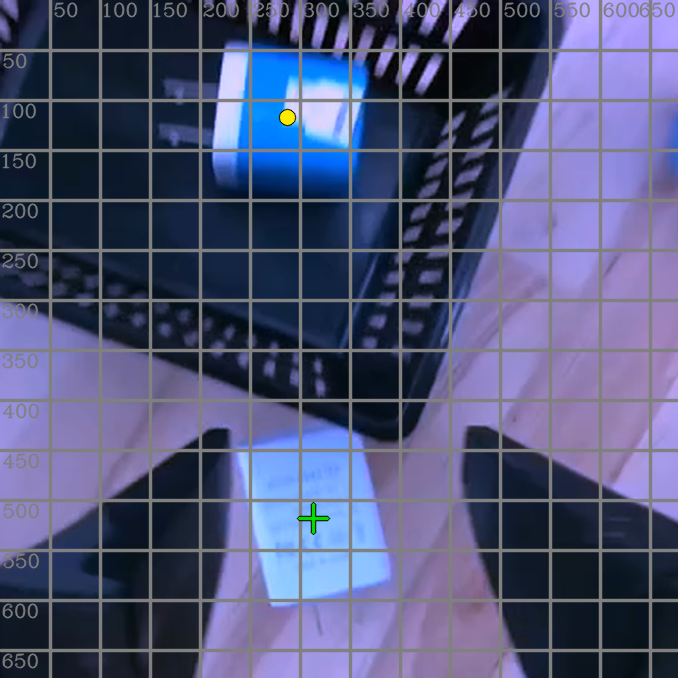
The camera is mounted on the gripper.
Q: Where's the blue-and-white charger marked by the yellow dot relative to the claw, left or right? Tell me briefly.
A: left
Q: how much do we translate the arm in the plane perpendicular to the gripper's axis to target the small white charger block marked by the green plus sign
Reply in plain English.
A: 0.5 centimeters left and 4.9 centimeters down to line up with the small white charger block marked by the green plus sign.
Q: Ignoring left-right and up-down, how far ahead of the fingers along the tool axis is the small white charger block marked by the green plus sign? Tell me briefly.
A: Around 4.7 centimeters forward.
